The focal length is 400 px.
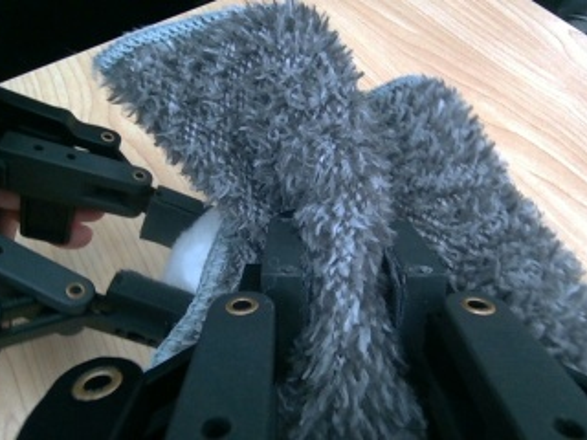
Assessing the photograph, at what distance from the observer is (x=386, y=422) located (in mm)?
71

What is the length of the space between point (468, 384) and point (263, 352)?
3.1 cm

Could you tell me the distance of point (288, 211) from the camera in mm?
95

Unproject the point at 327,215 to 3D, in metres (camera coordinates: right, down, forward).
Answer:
(0.007, -0.001, 0.086)

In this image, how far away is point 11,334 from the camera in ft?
0.355

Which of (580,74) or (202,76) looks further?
(580,74)

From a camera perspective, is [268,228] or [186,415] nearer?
[186,415]

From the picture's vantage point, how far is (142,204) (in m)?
0.157

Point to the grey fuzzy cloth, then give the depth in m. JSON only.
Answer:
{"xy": [320, 156], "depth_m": 0.091}

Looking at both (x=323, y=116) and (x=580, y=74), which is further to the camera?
(x=580, y=74)

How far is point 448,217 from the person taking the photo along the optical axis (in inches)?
4.14

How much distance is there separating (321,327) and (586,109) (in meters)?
0.304

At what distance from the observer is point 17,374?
8.37 inches

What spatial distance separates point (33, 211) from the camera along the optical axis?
0.155 metres

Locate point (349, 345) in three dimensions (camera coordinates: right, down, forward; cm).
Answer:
(1.1, 2.3, 7.4)

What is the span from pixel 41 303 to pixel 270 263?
74 millimetres

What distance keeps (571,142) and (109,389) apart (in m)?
0.310

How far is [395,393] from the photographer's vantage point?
73 mm
